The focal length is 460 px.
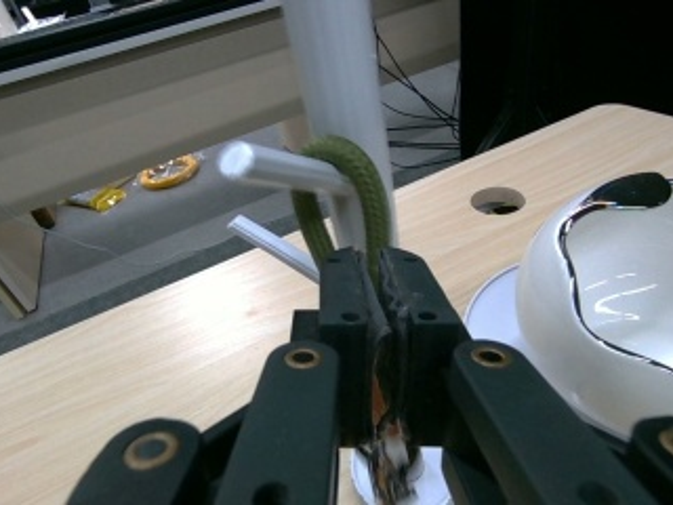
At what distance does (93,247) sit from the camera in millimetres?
1802

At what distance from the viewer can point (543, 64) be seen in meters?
1.26

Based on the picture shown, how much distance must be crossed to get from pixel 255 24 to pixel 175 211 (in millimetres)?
847

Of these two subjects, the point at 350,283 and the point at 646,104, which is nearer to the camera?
the point at 350,283

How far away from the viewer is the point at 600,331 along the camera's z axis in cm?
25.3

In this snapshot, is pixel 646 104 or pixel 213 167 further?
pixel 213 167

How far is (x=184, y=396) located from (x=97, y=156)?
132.3 cm

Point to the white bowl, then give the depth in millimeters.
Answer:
[667,306], 258 millimeters

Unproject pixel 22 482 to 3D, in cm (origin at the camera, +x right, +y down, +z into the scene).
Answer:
(-19.7, 14.5, 28.2)

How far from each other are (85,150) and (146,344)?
4.090 feet

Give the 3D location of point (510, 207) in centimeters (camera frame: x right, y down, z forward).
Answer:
(16.3, -4.2, 43.0)

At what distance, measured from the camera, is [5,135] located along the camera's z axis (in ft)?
4.11

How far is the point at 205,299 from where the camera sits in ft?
1.30

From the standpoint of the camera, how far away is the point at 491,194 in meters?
0.45

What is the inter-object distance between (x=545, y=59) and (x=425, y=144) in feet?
2.50

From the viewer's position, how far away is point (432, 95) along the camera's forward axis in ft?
6.08

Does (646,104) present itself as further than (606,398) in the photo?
Yes

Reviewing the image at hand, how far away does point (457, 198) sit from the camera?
455mm
